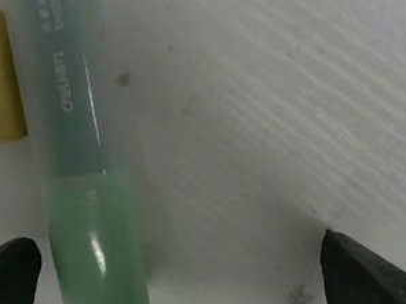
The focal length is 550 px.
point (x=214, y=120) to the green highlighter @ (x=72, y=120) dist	4 cm
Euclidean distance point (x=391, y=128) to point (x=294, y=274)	5 cm
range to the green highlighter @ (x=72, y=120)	14 cm
